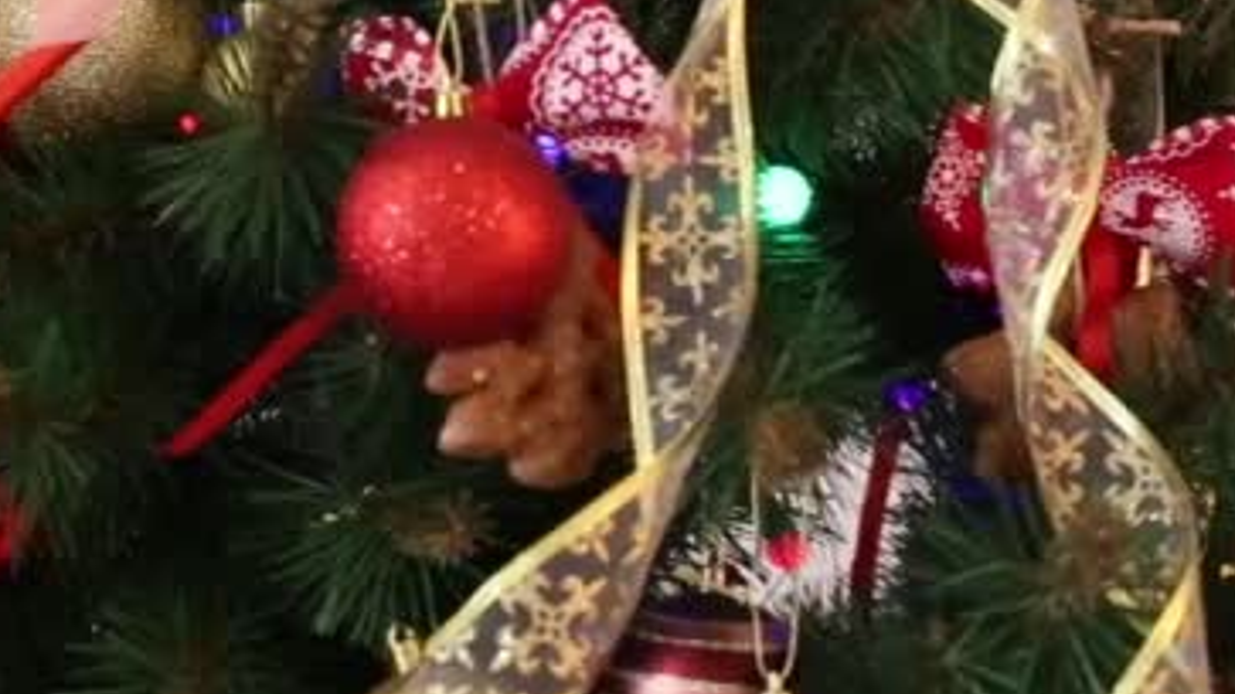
From this vantage point, how far off is point 484,362? I need it in cm.
106.9 cm
How far from the camera would you say the red glitter bauble at pixel 454,233 is? I need it in cm.
104.3 cm
I want to know how far the pinecone ornament at pixel 542,386 is from the camera. I need it in cm.
108.0 cm
